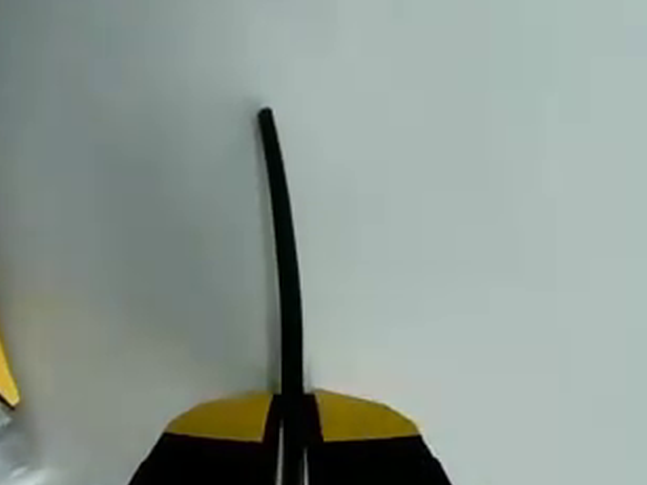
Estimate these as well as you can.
I want to know how far the point at 450,57 is from the camera. (Unit: mm) Answer in a sentence. Its depth is about 207 millimeters.
Which sits closer to the camera, the point at 64,34 or the point at 335,364, in this frame? Answer in a sentence. The point at 335,364 is nearer.
Order the point at 343,114 and the point at 467,479 by distance to the camera: which is closest? Answer in a sentence. The point at 467,479 is nearer.
Say whether the point at 389,286 is located less than 300 millimeters from the camera that shot this. Yes or no? Yes
Quick one: depth of the point at 70,311, in mm? Tell me briefly. Close to 128 millimeters.
Quick check: how far is the point at 70,311 from the point at 450,57, in mm? Tell me briefly. Roughly 205 millimeters.
